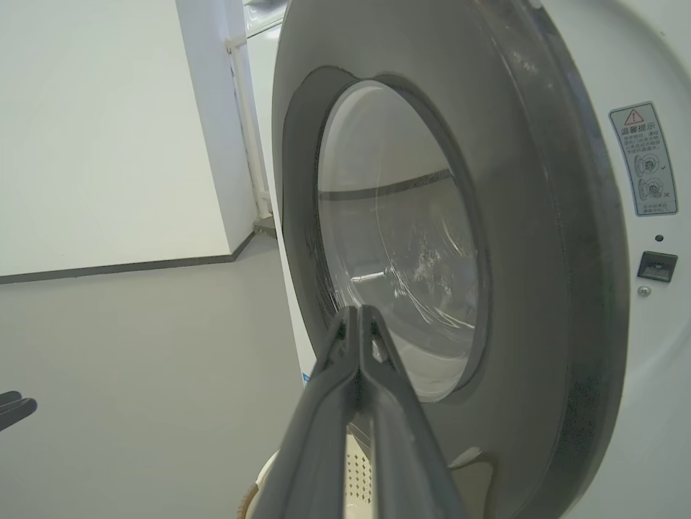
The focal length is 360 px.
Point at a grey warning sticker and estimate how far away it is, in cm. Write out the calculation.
Position in the image: (633, 120)
Edge pixels: (631, 106), (661, 214)
Span in pixels = sqrt((661 - 631)^2 + (214 - 106)^2) = 112 px
Real span ≈ 7.6 cm
Distance = focal length * real span / span in pixels = 360 * 7.6 / 112 = 24.4 cm
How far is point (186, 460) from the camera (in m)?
0.67
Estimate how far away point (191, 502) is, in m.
0.59
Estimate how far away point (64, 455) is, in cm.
70.2
